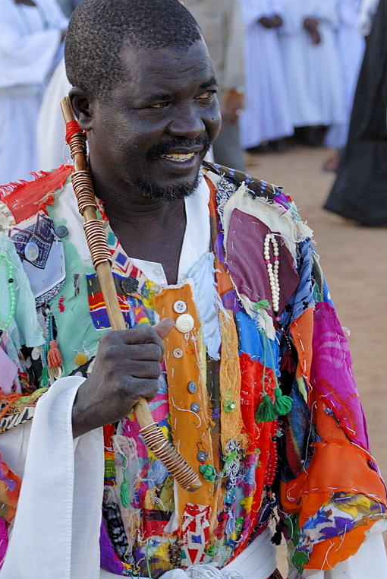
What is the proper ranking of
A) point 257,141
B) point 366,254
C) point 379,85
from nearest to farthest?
point 379,85
point 366,254
point 257,141

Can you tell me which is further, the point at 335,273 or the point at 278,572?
the point at 335,273

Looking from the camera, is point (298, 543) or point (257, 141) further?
point (257, 141)

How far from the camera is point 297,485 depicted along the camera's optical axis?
2.14m

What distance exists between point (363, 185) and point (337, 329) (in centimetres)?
794

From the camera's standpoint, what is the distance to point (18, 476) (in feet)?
6.15

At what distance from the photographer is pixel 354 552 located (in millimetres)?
2026

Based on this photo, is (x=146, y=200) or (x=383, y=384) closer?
(x=146, y=200)

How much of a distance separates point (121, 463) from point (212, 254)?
471 millimetres

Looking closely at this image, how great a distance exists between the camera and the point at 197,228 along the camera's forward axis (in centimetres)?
216

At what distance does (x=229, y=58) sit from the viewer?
8207 millimetres

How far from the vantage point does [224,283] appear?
210 centimetres

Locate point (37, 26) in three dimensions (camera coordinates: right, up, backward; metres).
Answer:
(-1.15, 1.94, -7.68)

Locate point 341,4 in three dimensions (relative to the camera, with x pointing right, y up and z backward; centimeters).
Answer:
(202, 388, -1423)

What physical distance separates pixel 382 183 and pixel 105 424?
845cm

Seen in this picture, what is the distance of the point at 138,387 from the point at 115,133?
0.52m

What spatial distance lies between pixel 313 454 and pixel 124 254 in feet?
1.84

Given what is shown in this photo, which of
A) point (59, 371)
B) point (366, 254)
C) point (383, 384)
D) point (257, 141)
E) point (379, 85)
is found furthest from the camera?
point (257, 141)

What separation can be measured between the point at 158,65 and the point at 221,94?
254 inches

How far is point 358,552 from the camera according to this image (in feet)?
6.71

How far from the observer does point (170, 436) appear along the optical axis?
197 centimetres

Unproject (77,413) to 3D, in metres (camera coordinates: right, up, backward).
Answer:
(-0.20, -0.22, -1.81)

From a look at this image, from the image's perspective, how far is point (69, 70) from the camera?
2091 mm
